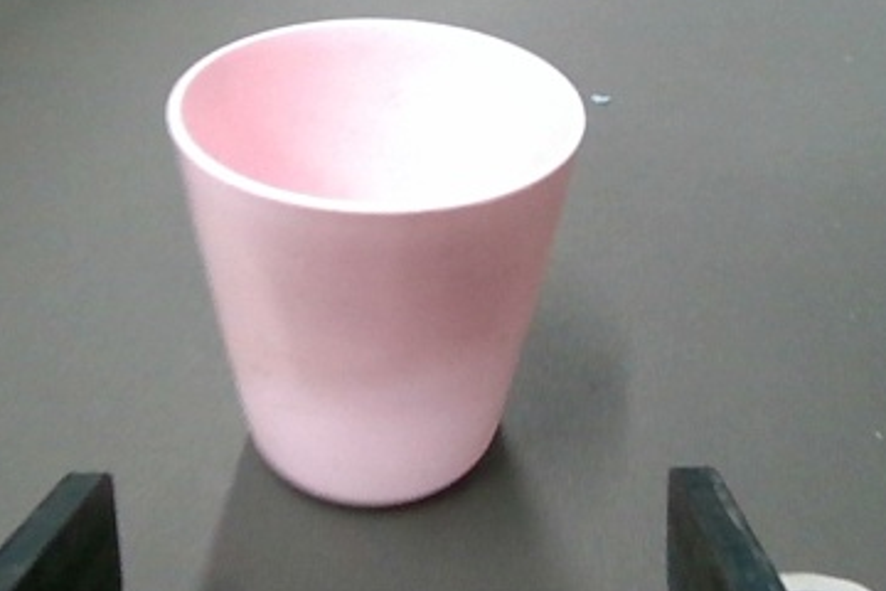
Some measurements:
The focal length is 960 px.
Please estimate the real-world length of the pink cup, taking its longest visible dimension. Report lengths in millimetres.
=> 100
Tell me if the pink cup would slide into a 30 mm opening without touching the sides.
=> Nope.
